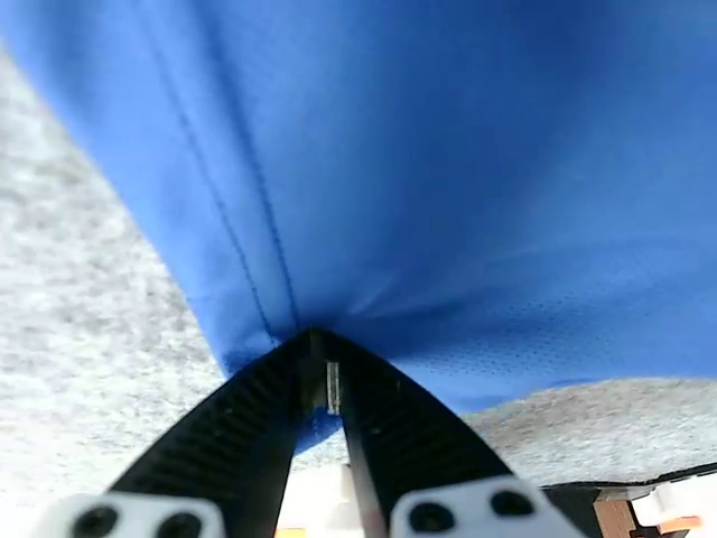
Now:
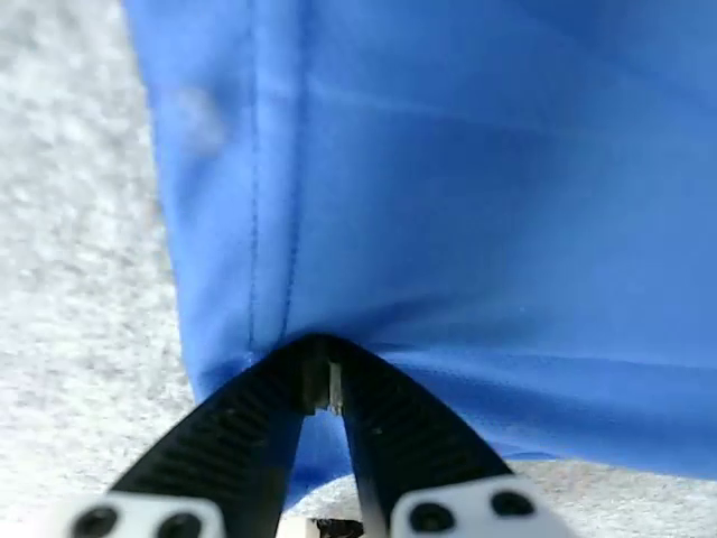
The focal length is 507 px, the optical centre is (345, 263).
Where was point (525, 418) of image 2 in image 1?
[581, 334]
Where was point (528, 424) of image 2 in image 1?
[583, 340]
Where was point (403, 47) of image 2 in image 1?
out of view
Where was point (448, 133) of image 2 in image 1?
out of view
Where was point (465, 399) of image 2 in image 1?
[509, 318]
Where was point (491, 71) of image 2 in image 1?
out of view
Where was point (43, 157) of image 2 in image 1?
out of view
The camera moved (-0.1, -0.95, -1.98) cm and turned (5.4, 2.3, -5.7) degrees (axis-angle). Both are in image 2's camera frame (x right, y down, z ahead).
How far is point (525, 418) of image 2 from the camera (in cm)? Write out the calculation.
Match in image 1: (581, 334)
Lens distortion: small
With the camera's turn undone = (581, 334) rotated by (-5.4, -2.3, 5.7) degrees = (551, 404)
Disparity in x = 551 − 525 = 26 px
Pixels from centre = 551 − 345 = 206 px
Depth = (focal length × move right − pixels from centre × move ahead) ÷ disparity = (507 × (-0.1) − 206 × (-1.98)) ÷ 26 = (-50.7 − (-407.88)) ÷ 26 = 357.18 ÷ 26 = 13.7 cm
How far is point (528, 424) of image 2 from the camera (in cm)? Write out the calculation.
Match in image 1: (583, 340)
Lens distortion: small
With the camera's turn undone = (583, 340) rotated by (-5.4, -2.3, 5.7) degrees = (552, 410)
Disparity in x = 552 − 528 = 24 px
Pixels from centre = 552 − 345 = 207 px
Depth = (focal length × move right − pixels from centre × move ahead) ÷ disparity = (507 × (-0.1) − 207 × (-1.98)) ÷ 24 = (-50.7 − (-409.86)) ÷ 24 = 359.16 ÷ 24 = 15.0 cm
